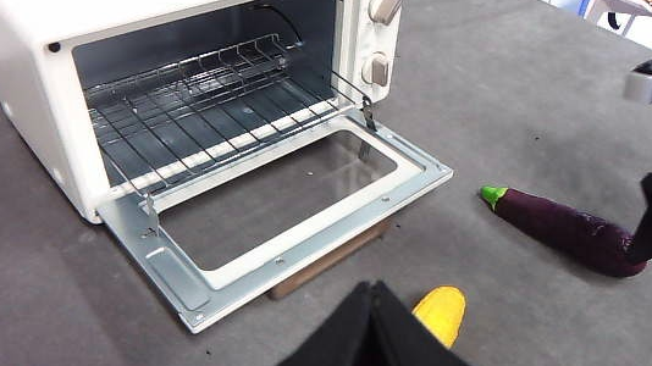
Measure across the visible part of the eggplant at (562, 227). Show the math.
Physical size ~ 4.1 cm
Edges: (553, 247), (572, 209)
Size in pixels = sqrt((572 - 553)**2 + (247 - 209)**2) = 42 px
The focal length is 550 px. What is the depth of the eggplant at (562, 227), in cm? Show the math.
Depth = focal length * physical size / size in pixels = 550 * 4.1 / 42 = 53.7 cm
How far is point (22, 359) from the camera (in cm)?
41.4
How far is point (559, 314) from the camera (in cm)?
49.4
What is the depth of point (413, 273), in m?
0.510
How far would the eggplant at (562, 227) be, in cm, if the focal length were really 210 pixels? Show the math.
Depth = focal length * physical size / size in pixels = 210 * 4.1 / 42 = 20.5 cm
